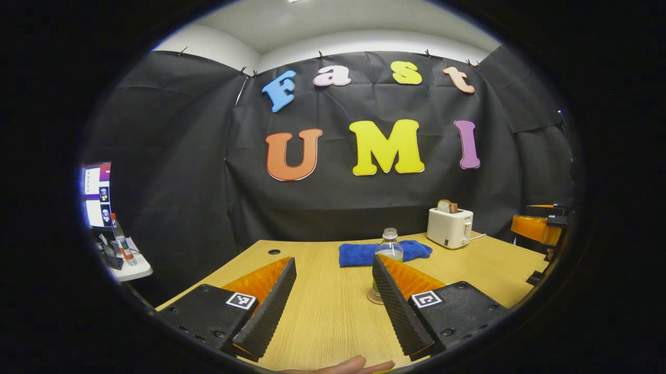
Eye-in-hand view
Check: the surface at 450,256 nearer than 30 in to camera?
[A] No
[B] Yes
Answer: B
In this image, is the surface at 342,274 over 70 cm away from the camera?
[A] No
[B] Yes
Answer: A
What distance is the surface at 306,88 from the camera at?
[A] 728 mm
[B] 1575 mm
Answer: A
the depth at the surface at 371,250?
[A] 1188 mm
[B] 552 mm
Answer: B
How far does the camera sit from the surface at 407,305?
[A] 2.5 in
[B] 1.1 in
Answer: A
